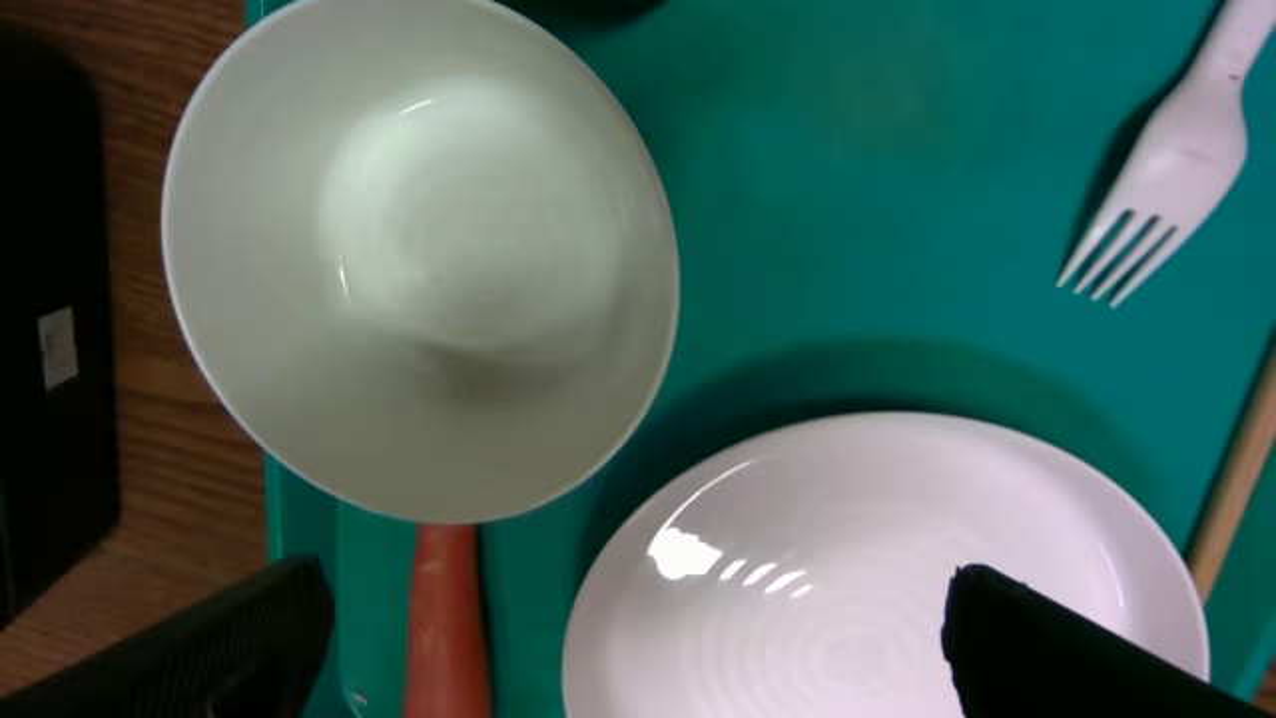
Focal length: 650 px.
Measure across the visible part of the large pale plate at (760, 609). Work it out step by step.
True size ≈ 15.9 cm
Edge pixels: (595, 565), (1181, 565)
Apparent size = 1181 − 595 = 586 px
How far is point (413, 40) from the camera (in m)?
0.139
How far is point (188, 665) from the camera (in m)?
0.066
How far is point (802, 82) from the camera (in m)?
0.166
